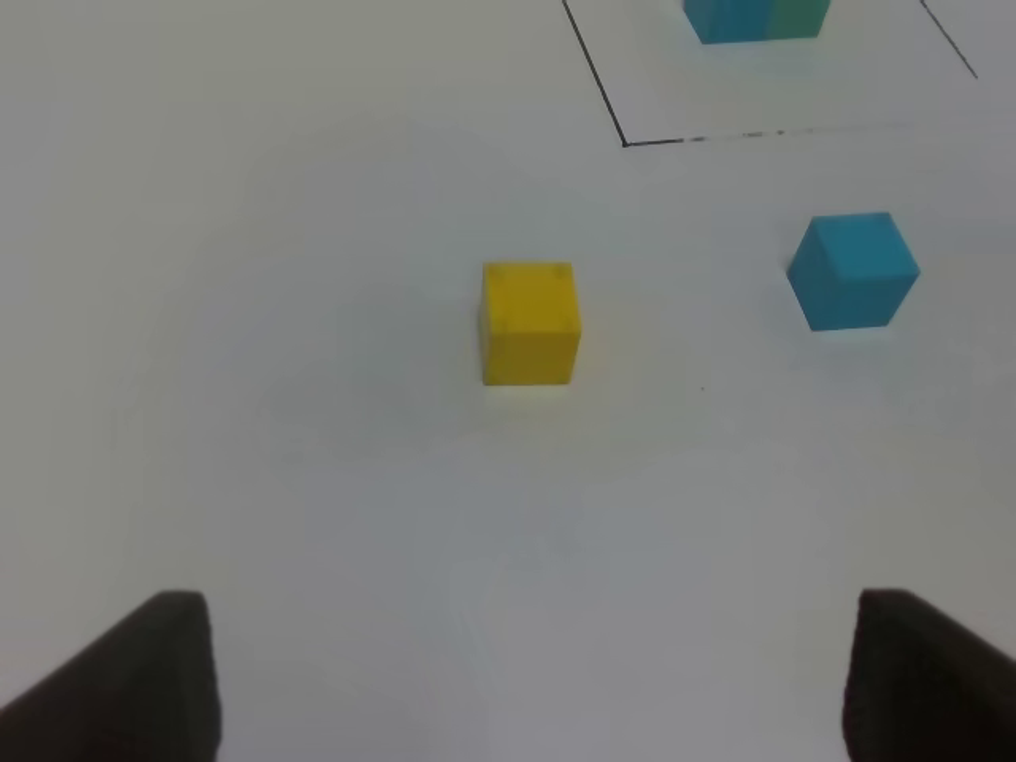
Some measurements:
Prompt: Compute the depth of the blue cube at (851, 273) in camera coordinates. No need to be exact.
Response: 0.45 m

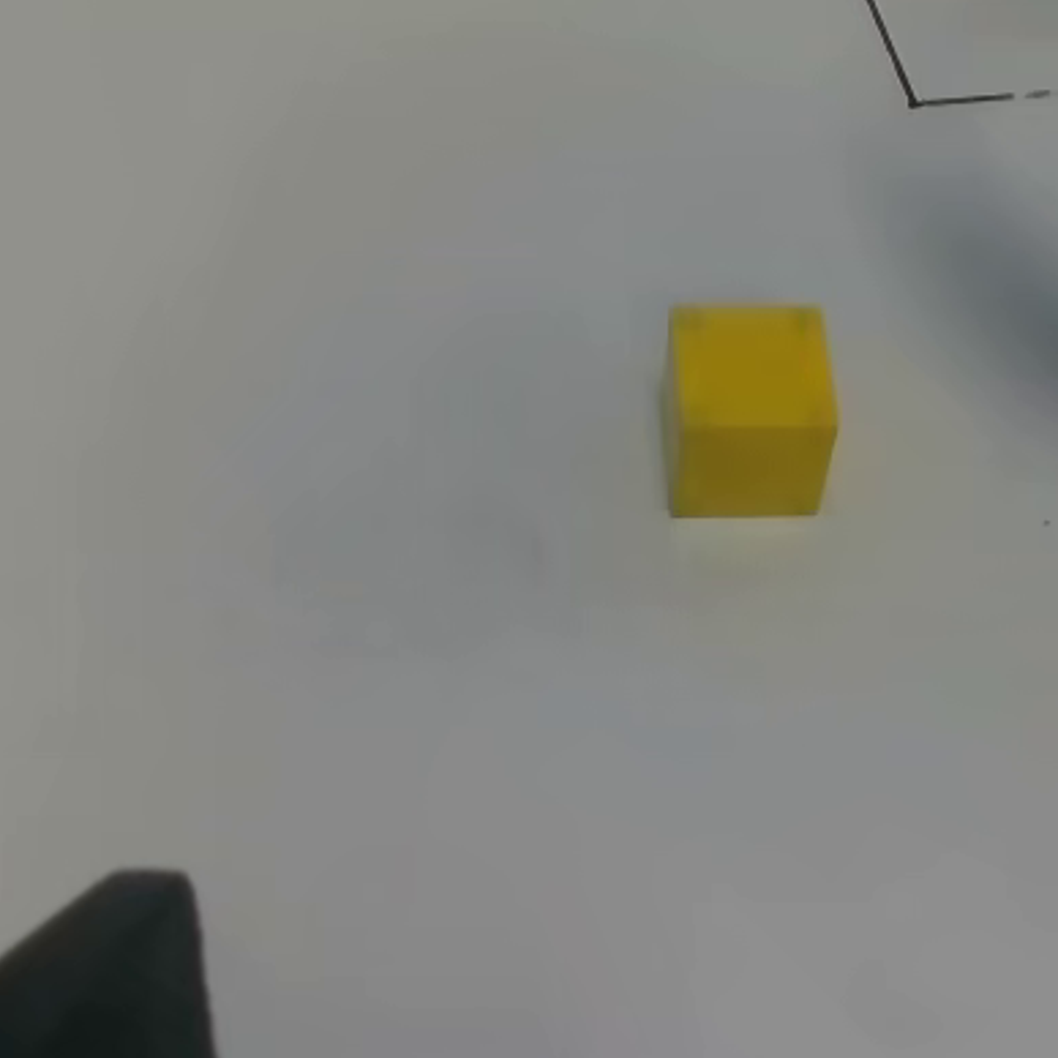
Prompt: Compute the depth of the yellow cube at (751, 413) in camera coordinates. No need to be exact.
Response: 0.41 m

